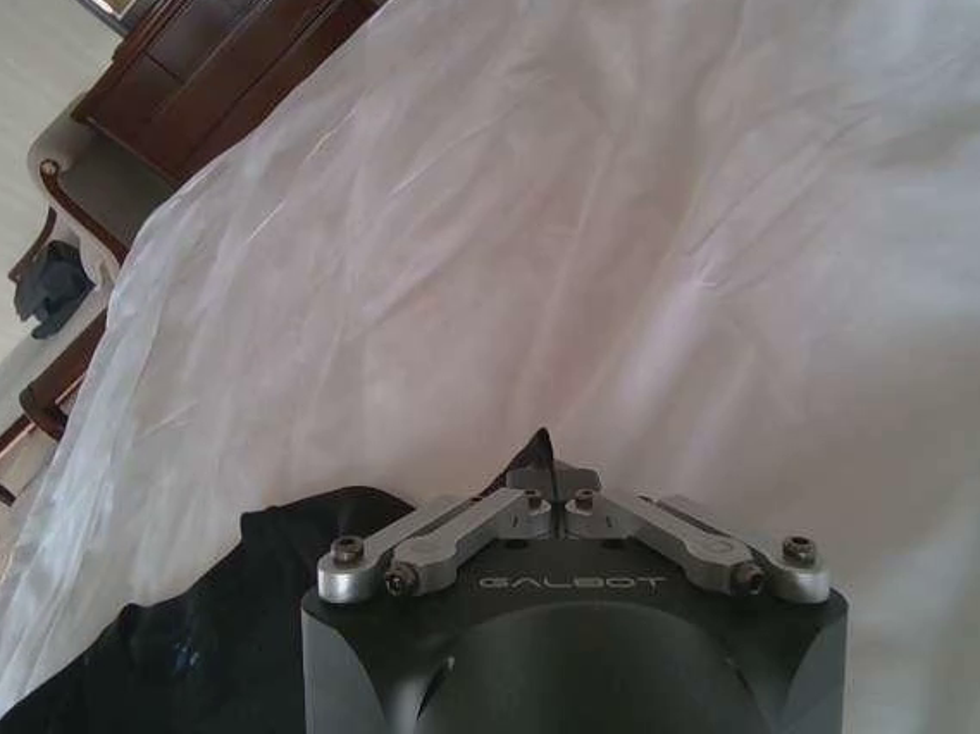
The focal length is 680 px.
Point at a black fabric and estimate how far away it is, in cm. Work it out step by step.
Pixel: (50, 290)
Edges: (27, 318), (78, 253)
Apparent size = √((78 - 27)² + (318 - 253)²) = 83 px
True size ≈ 38.2 cm
Distance = focal length × true size / apparent size = 680 × 38.2 / 83 = 313.0 cm
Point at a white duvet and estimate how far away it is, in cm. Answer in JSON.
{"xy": [693, 190], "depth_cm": 39.7}
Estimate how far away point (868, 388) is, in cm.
26.7
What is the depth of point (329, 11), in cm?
257.1
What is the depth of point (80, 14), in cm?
281.8
